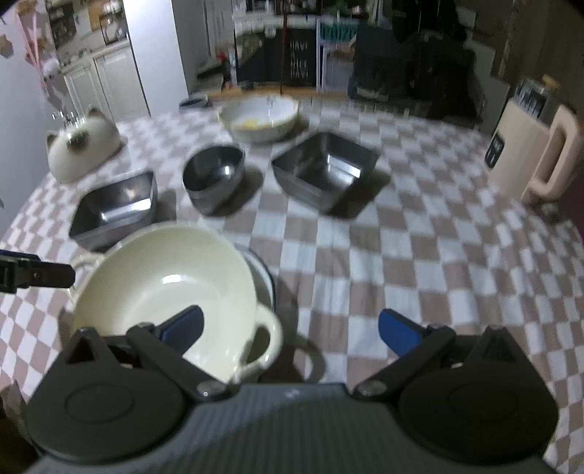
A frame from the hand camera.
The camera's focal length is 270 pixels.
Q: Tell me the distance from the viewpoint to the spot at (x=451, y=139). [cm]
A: 47
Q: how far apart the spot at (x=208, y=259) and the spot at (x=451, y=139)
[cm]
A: 53
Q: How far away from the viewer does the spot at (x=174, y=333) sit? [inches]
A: 4
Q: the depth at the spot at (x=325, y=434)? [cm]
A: 4
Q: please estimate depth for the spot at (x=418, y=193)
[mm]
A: 372
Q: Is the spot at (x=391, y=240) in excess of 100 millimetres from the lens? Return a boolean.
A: true
